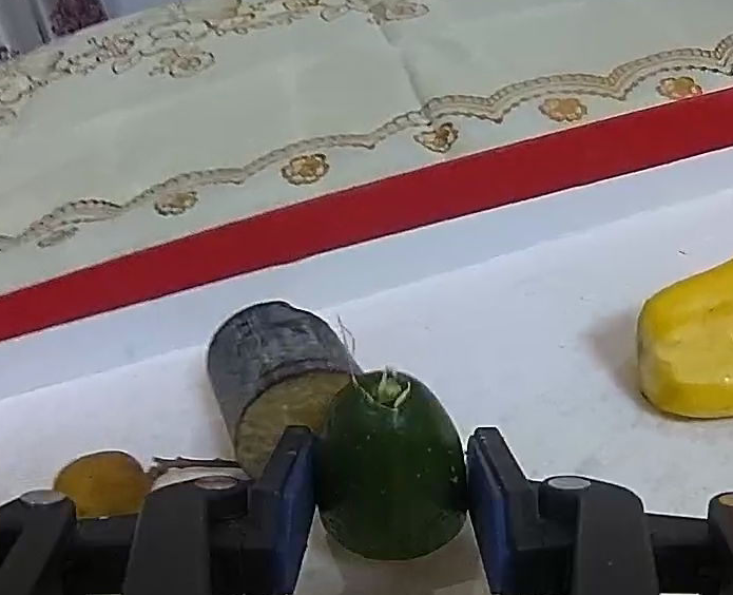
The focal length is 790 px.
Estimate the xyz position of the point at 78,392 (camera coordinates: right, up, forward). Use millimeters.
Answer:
(-88, -30, 229)

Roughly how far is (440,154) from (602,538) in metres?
0.225

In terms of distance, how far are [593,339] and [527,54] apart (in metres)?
0.184

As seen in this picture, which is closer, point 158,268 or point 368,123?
point 158,268

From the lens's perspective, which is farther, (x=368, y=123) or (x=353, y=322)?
(x=368, y=123)

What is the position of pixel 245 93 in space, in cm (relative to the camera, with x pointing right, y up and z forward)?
(-5.9, 9.8, 36.9)

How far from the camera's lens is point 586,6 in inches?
14.77

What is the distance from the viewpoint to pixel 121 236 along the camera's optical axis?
0.964ft

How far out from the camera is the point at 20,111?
0.417 m

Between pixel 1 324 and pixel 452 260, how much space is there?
139 millimetres

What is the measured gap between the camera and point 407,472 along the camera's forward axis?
0.135 metres

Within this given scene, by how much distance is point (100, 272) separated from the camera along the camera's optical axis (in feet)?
0.733

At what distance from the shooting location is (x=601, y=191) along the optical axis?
234mm

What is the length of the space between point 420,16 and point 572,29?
8.6 centimetres

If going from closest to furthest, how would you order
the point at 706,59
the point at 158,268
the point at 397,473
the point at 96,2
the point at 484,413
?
the point at 397,473, the point at 484,413, the point at 158,268, the point at 706,59, the point at 96,2

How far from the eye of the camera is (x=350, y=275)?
23.3cm

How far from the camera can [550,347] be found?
0.209 meters

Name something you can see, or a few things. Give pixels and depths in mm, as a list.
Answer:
- dark green oval fruit [393,474]: 135 mm
- red tray [314,215]: 225 mm
